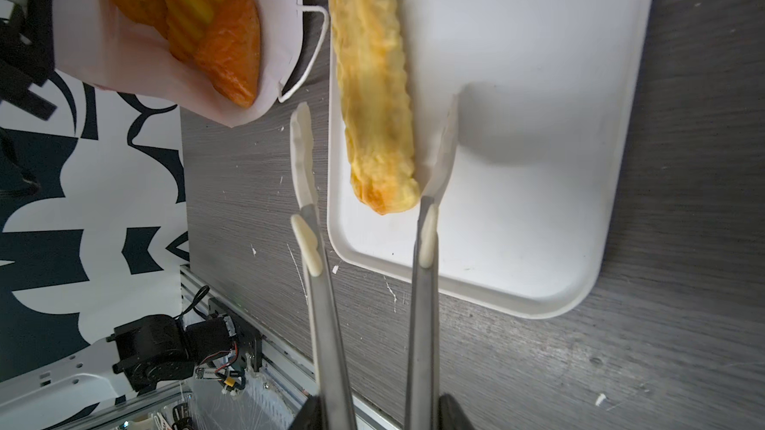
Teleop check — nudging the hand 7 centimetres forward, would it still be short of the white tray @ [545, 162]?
yes
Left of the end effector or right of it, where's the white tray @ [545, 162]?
right
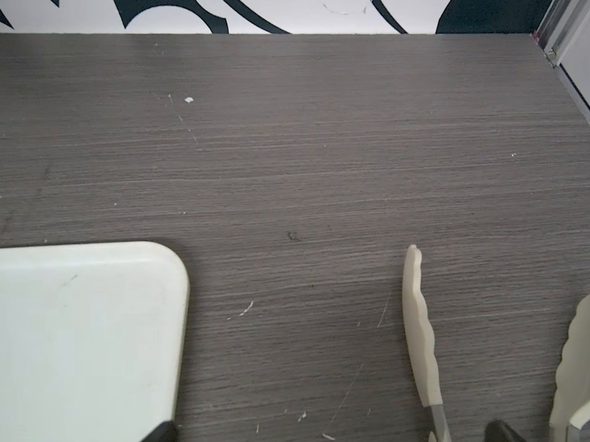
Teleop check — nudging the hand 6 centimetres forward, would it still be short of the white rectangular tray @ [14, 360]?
yes
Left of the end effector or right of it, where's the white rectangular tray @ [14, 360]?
left
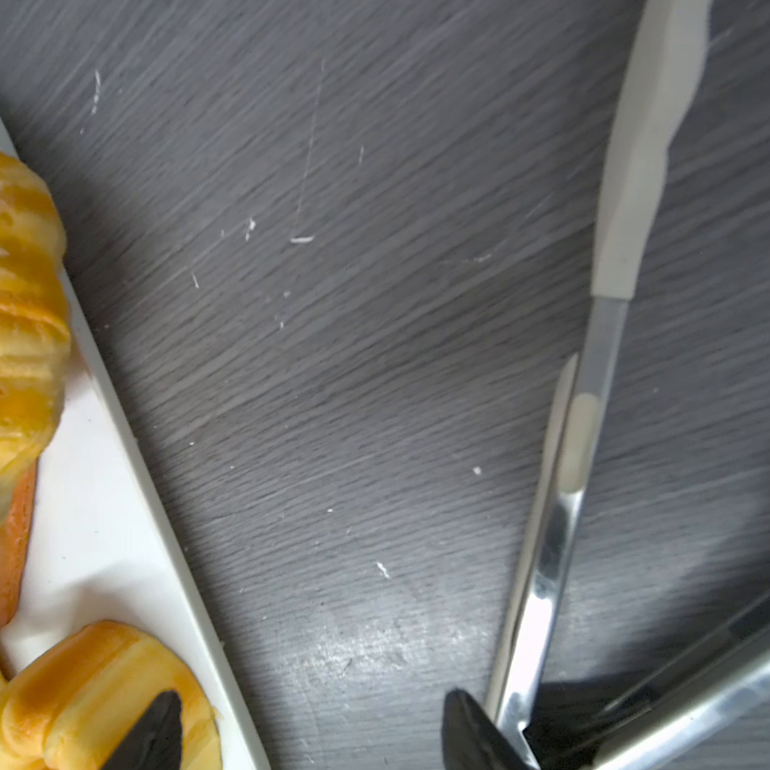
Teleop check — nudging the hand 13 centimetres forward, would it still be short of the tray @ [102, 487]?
no
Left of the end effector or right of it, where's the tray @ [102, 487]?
left
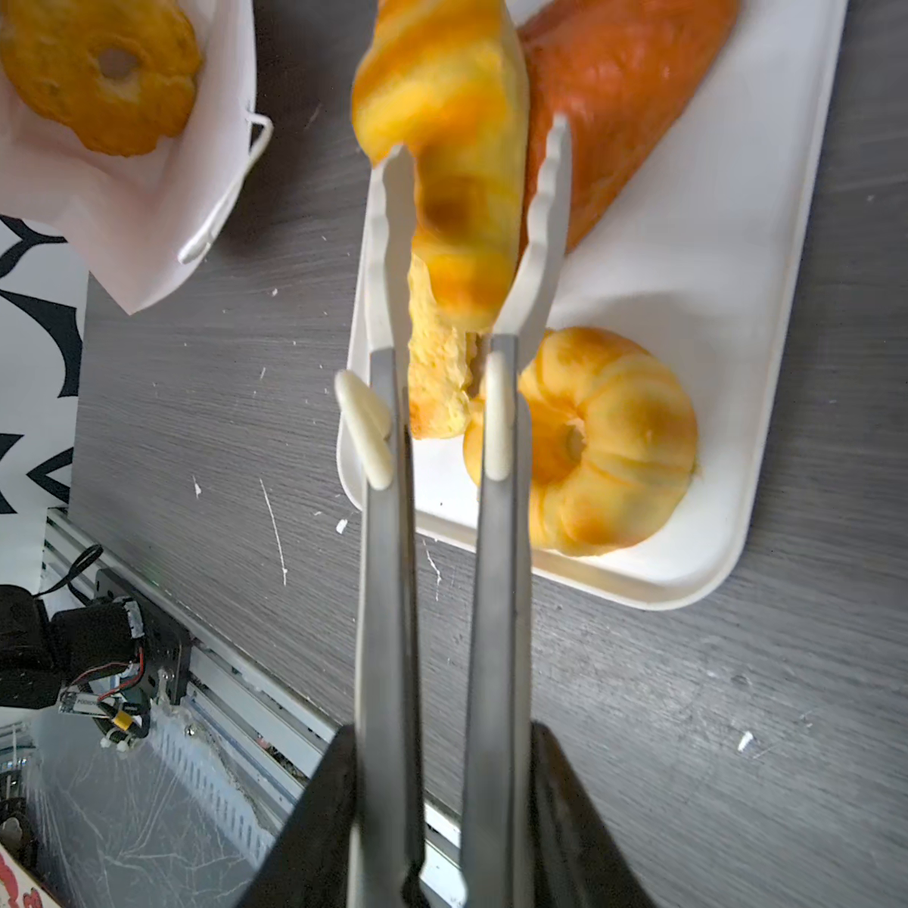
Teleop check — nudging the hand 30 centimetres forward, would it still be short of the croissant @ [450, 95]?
no
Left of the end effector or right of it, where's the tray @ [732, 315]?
right
